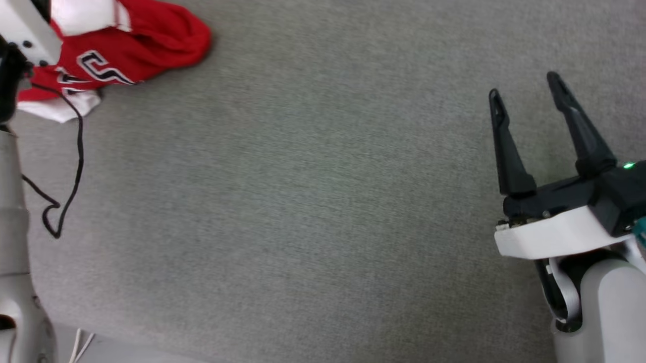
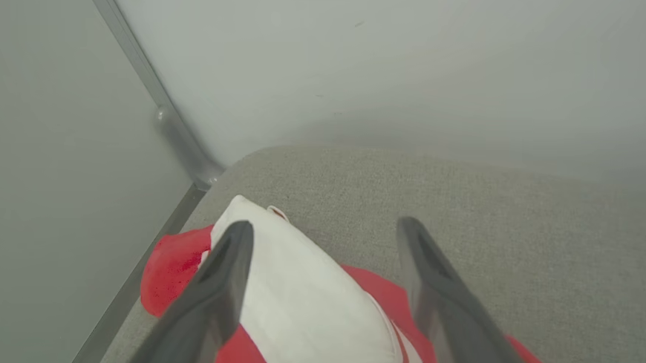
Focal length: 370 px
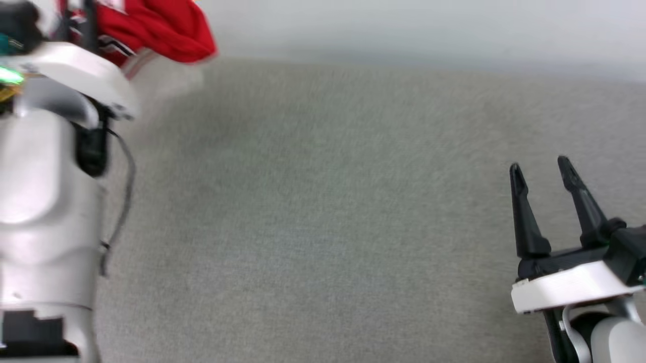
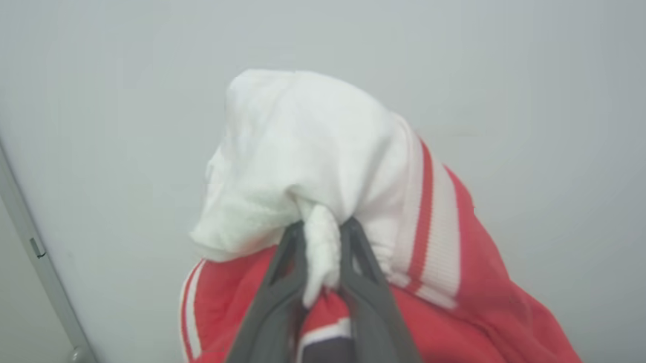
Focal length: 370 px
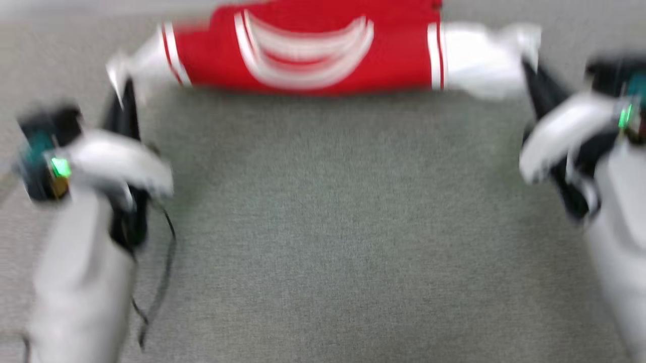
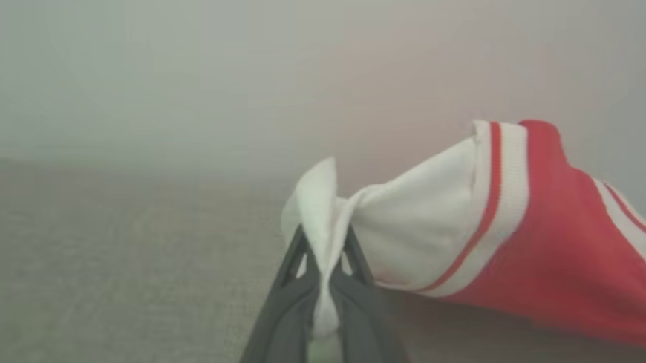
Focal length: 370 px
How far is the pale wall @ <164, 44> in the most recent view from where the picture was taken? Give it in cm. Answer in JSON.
{"estimate_cm": 41.1}

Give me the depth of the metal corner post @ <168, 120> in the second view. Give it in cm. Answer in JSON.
{"estimate_cm": 63.9}

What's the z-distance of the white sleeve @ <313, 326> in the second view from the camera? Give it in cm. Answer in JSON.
{"estimate_cm": 19.8}

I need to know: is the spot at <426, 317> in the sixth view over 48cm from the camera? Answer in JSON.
{"estimate": false}

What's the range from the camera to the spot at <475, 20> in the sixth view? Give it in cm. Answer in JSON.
{"estimate_cm": 38.8}

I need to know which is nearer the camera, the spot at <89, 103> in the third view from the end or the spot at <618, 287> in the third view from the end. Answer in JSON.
{"estimate": "spot at <618, 287> in the third view from the end"}

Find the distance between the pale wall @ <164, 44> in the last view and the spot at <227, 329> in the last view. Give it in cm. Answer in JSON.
{"estimate_cm": 33.8}

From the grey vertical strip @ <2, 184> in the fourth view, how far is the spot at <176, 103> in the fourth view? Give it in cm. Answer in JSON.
{"estimate_cm": 28.7}

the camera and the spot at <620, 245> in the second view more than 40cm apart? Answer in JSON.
{"estimate": false}

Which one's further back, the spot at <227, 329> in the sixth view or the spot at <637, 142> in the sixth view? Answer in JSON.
{"estimate": "spot at <637, 142> in the sixth view"}

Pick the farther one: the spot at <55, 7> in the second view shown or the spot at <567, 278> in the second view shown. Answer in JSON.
{"estimate": "spot at <55, 7> in the second view shown"}

